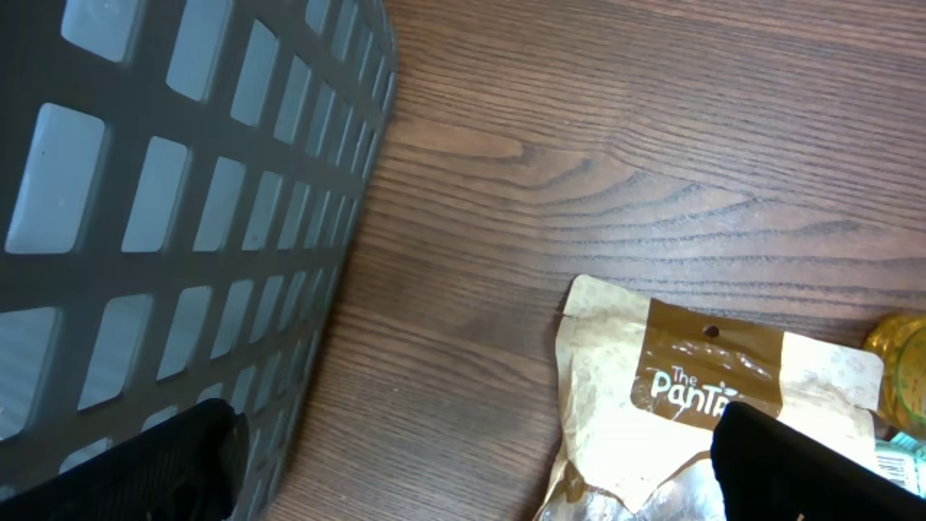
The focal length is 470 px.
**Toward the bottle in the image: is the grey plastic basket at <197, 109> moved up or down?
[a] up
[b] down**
[b]

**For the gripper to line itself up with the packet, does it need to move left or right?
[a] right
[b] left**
[a]

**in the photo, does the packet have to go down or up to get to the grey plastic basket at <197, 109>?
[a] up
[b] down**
[a]

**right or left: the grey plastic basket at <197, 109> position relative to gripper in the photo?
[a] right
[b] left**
[b]

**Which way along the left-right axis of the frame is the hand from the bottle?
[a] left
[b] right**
[a]

